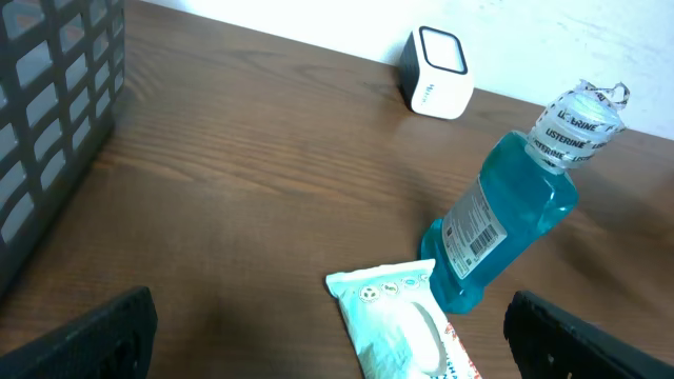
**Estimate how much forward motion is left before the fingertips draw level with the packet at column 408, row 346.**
approx. 7.1 cm

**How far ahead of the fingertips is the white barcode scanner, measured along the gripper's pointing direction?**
approx. 40.6 cm

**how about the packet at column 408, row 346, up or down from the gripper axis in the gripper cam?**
down

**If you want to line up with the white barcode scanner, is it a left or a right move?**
right

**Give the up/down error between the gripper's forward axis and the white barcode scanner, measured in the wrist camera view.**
1.0 cm up

